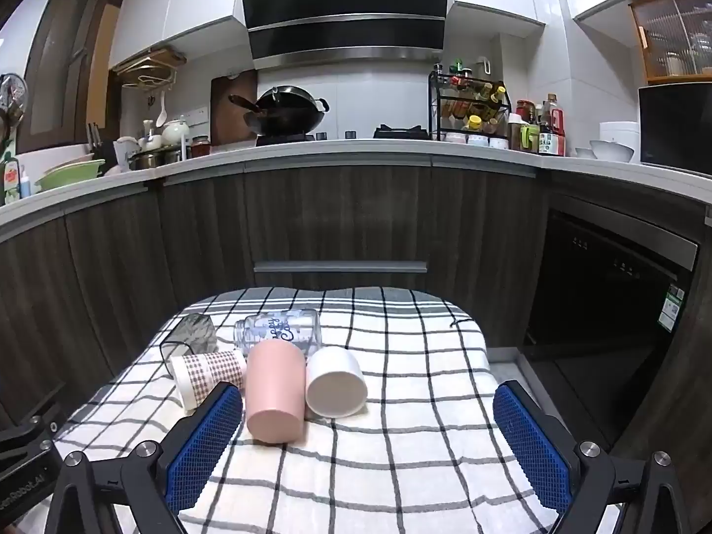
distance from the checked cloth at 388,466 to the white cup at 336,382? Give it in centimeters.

About 10.3 cm.

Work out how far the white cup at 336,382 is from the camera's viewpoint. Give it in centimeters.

About 31.1 cm.

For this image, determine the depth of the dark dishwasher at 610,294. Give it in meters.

About 0.562 m.

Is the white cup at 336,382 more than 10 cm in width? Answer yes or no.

No.

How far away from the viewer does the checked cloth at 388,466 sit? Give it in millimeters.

About 265 mm.

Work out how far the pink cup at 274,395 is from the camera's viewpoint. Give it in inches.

About 11.1 in.

